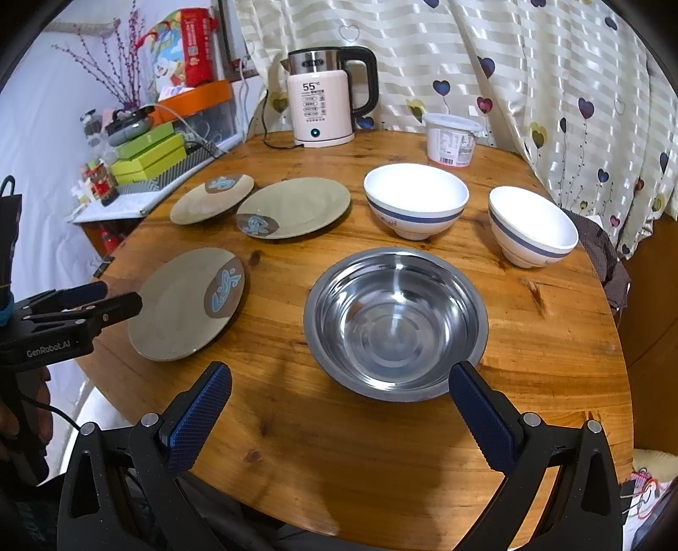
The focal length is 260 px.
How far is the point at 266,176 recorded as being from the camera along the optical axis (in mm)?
432

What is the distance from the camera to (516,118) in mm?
405

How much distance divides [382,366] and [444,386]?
0.06 metres

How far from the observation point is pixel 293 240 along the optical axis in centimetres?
29.7

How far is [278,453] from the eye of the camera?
15.0 centimetres

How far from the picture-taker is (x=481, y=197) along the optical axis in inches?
13.46

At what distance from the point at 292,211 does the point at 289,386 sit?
0.23 meters

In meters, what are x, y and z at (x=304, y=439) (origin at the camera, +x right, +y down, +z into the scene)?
(-0.024, 0.104, 0.156)

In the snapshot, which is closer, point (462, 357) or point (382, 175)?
point (462, 357)

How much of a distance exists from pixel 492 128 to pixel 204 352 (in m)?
0.80

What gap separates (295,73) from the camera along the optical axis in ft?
1.35

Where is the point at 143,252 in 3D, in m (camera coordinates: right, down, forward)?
(-0.309, -0.055, 0.326)

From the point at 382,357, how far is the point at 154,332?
0.22 metres

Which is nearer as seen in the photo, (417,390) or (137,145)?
(417,390)

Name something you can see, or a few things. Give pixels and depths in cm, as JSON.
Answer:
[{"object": "steel bowl", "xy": [396, 324], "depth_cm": 20.6}]

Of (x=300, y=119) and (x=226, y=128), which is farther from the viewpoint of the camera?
(x=226, y=128)

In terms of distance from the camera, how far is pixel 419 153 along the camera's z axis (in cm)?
46.8

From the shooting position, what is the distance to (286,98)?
63.8 cm
